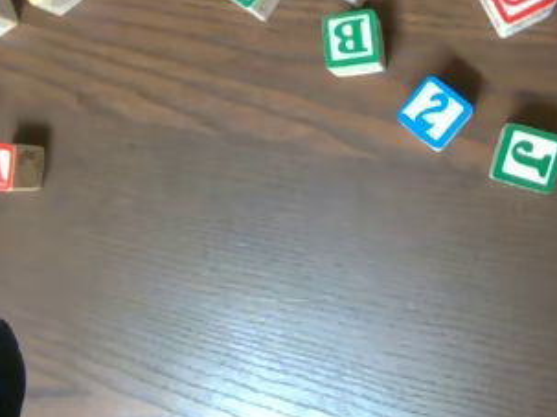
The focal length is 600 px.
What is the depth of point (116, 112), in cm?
39.5
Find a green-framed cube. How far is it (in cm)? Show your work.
Pixel: (532, 147)
Edges: (521, 186), (536, 129)
Size in the image = √((536 - 521)² + (186 - 129)²) = 59 px
Actual size ≈ 3.0 cm
Depth = focal length · actual size / size in the image = 600 · 3.0 / 59 = 30.5 cm
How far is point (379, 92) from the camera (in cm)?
35.4
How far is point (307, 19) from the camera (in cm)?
36.7
